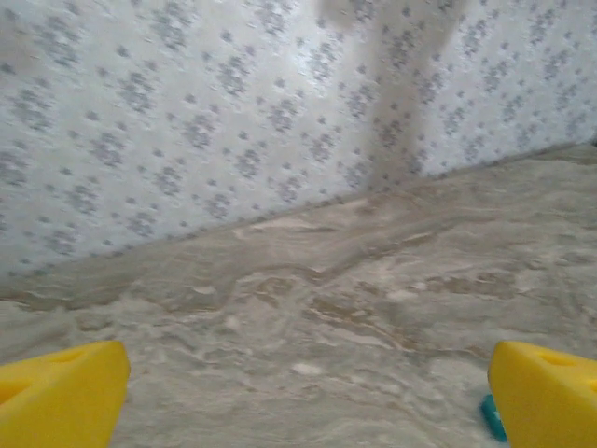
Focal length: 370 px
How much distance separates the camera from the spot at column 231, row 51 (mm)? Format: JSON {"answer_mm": 437}
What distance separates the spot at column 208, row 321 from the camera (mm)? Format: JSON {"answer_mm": 463}
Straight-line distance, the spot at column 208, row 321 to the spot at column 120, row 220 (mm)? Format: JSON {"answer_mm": 211}
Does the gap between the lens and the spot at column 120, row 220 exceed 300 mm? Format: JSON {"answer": true}
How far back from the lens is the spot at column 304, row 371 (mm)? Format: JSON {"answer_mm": 410}
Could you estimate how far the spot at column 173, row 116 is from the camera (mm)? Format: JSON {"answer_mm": 465}
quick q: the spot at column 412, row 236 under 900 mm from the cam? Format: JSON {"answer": true}
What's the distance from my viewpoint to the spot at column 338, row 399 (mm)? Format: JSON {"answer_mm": 386}
